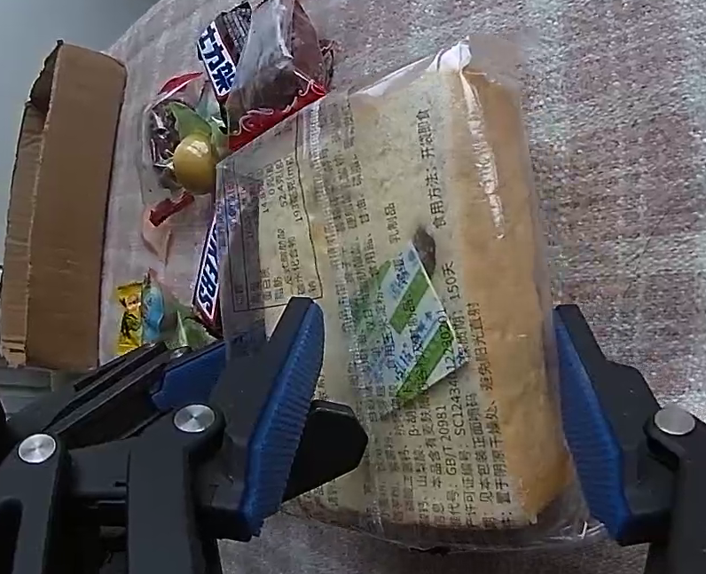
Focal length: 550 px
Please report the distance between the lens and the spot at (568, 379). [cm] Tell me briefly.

In camera coordinates, the spot at (568, 379) has a depth of 9.4 centimeters.

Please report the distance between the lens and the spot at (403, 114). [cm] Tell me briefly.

In camera coordinates, the spot at (403, 114) has a depth of 11.7 centimeters.

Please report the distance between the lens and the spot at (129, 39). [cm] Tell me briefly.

In camera coordinates, the spot at (129, 39) has a depth of 40.6 centimeters.

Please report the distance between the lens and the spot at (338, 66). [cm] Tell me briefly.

In camera coordinates, the spot at (338, 66) has a depth of 20.1 centimeters.

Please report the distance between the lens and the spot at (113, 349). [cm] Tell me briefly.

In camera coordinates, the spot at (113, 349) has a depth of 36.5 centimeters.

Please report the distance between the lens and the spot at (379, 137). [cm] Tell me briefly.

In camera coordinates, the spot at (379, 137) has a depth of 12.2 centimeters.

